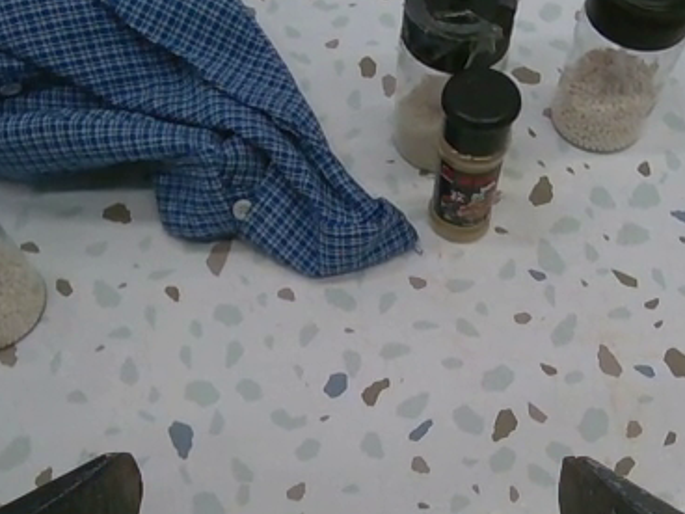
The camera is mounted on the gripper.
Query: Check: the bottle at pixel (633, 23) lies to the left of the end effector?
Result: No.
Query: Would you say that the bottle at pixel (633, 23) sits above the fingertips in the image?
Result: Yes.
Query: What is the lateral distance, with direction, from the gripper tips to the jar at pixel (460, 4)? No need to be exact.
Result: Right by 2 inches.
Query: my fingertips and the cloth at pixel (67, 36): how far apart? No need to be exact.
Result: 15 inches.
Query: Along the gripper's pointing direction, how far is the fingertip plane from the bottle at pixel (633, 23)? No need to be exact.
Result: 13 inches.
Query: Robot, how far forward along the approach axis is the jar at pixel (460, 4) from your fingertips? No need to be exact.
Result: 12 inches.
